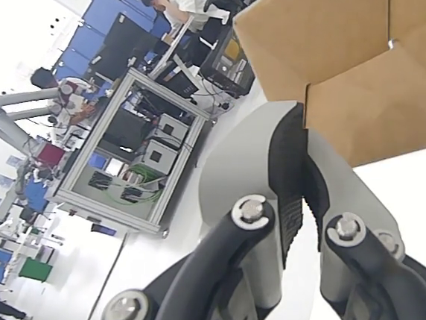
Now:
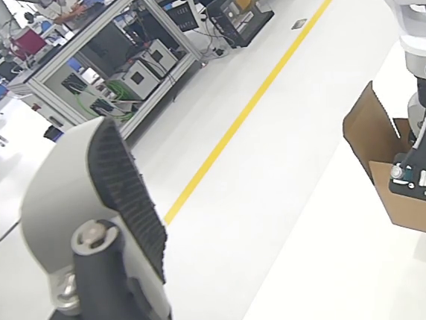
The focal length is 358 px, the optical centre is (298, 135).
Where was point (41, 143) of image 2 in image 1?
[91, 237]
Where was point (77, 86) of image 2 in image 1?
[103, 182]
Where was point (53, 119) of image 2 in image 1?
[92, 218]
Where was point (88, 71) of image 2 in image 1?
[112, 163]
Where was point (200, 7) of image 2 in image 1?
[195, 69]
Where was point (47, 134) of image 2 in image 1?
[93, 229]
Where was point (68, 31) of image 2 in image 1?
[83, 131]
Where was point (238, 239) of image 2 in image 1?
[286, 301]
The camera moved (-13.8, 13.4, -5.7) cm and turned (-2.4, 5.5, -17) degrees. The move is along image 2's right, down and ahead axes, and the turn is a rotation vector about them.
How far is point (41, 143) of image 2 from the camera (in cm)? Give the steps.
In image 1: (91, 237)
Lens distortion: too large to triangulate
Depth by eye ≈ 472.7 cm
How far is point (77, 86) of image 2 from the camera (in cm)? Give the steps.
In image 1: (103, 182)
Lens distortion: too large to triangulate
Depth by eye ≈ 275.7 cm
